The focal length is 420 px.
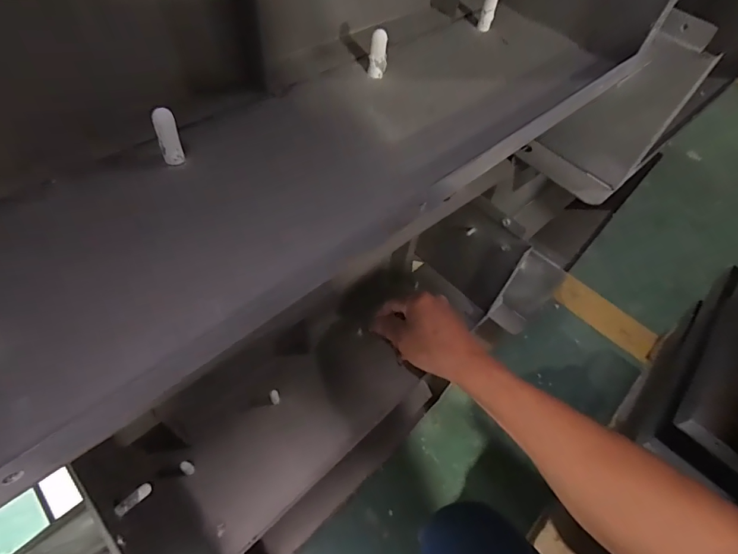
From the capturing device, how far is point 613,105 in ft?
1.325

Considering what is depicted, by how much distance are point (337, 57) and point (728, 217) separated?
56.08 inches

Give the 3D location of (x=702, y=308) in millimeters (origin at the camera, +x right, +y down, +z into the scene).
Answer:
(561, 54, 712)

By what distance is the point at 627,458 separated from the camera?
30.6 cm

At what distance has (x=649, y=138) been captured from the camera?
389mm

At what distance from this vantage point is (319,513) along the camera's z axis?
67.4cm

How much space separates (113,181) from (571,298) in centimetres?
112.3

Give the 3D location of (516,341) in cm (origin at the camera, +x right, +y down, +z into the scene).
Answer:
(35.7, 15.6, 102.5)

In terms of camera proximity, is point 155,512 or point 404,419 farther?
point 404,419

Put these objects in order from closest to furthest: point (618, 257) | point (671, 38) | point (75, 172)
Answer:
point (75, 172) < point (671, 38) < point (618, 257)

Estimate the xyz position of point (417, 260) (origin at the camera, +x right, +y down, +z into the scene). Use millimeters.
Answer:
(65, -23, 566)

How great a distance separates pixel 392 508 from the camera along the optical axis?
78.6cm

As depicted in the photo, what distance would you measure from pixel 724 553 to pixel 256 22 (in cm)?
40.1

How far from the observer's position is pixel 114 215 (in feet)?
0.579

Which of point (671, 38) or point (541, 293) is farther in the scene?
point (541, 293)

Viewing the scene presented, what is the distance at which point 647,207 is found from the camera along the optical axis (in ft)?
3.864

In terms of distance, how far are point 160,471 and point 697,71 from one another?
0.583m

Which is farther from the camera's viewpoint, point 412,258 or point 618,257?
point 618,257

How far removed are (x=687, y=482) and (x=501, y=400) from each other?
0.131 m

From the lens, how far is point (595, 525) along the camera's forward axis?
1.017 ft

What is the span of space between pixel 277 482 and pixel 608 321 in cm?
96.9

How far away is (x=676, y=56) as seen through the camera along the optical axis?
0.346m

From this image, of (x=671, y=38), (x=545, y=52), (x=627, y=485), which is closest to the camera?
(x=545, y=52)
